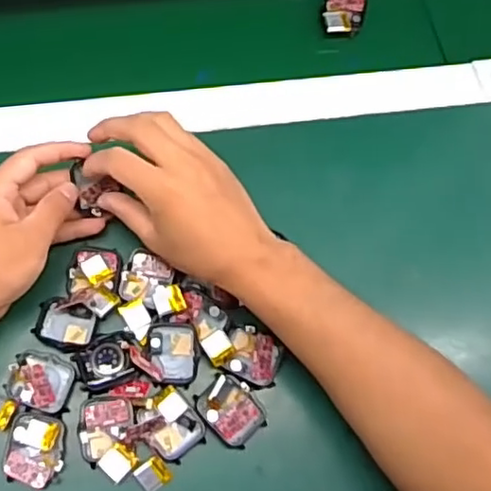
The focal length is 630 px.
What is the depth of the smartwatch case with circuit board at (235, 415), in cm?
44.5
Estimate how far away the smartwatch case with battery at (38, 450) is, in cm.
43.1
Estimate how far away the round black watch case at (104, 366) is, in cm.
45.1
